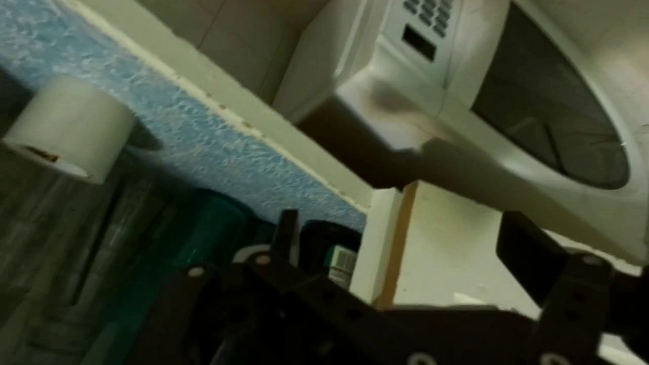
Input: Work out how far the point at (42, 34) is from the camera's viewpoint.
[1] 35.8 cm
[2] 19.2 cm
Output: 2
Input: For this image, determine the depth of the point at (562, 287).
[1] 49.8 cm
[2] 16.4 cm
[3] 9.4 cm
[4] 28.6 cm
Output: 3
Input: Checking: how far is the point at (410, 141) from my camera right now?
[1] 14.9 cm
[2] 23.3 cm
[3] 36.7 cm
Output: 3
Input: Work out how far the point at (203, 171) is from the camera's viewpoint.
[1] 194.1 cm
[2] 32.3 cm
[3] 58.7 cm
[4] 106.8 cm
Output: 2
Input: How far away from the viewer does the point at (313, 211) sit?
[1] 9.9 cm
[2] 33.7 cm
[3] 62.4 cm
[4] 18.2 cm
Output: 2
Input: The point at (562, 287) and the point at (42, 34): distance?
[1] 5.9 cm
[2] 51.3 cm
[3] 12.2 cm
[4] 25.0 cm
Output: 4
